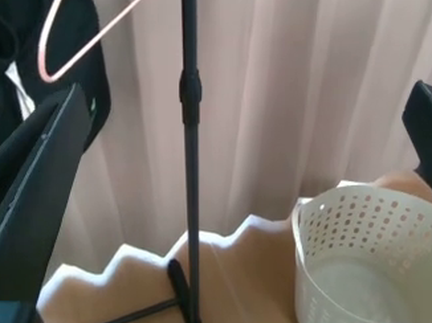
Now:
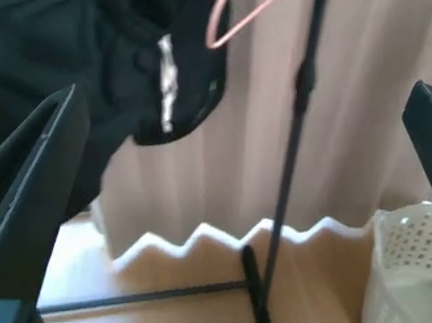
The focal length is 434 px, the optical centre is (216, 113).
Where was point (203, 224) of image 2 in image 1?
[124, 245]
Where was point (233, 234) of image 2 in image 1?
[157, 251]
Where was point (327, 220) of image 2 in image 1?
[252, 218]
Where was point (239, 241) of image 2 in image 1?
[163, 257]
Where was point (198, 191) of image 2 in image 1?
[109, 214]
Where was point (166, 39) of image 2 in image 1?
[12, 68]
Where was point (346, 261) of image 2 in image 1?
[275, 257]
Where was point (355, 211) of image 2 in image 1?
[276, 204]
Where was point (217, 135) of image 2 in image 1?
[119, 154]
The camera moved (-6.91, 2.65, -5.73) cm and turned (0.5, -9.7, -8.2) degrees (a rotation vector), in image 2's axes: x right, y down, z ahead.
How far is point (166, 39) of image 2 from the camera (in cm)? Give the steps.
Match in image 1: (12, 68)
Lens distortion: small
Without the rotation = (12, 68) rotated by (-0.5, 9.7, 8.2) degrees = (103, 53)
Disparity in x = 103 − 166 = -63 px
Pixels from centre = 103 − 216 = -113 px
Depth = (focal length × move right − pixels from centre × move ahead) ÷ disparity = (434 × (-6.91) − (-113) × (-5.73)) ÷ (-63) = (-2998.94 − 647.49) ÷ (-63) = -3646.43 ÷ (-63) = 57.9 cm
